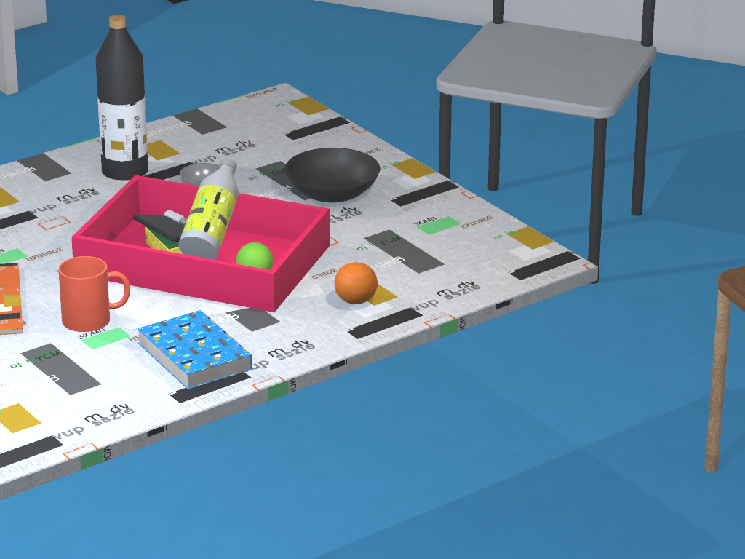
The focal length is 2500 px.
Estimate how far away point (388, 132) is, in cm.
668.9
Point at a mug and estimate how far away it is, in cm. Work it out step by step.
Position in the image: (87, 293)
Edges: (92, 257), (97, 329)
Apparent size = √((97 - 92)² + (329 - 257)²) = 72 px
True size ≈ 12.3 cm
Distance = focal length × true size / apparent size = 2500 × 12.3 / 72 = 427.1 cm
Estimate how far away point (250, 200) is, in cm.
447.8
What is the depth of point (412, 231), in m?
4.526
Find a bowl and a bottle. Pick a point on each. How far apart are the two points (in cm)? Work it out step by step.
Bowl: at (332, 173), depth ≈ 470.5 cm
Bottle: at (210, 212), depth ≈ 429.5 cm
Difference across the image ≈ 21.9 cm
Depth difference = 470.5 - 429.5 = 41.0 cm
Distance = √(difference across the image² + depth difference²) = √(21.9² + 41.0²) = 46.5 cm
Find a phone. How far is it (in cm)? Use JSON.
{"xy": [161, 226], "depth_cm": 437.9}
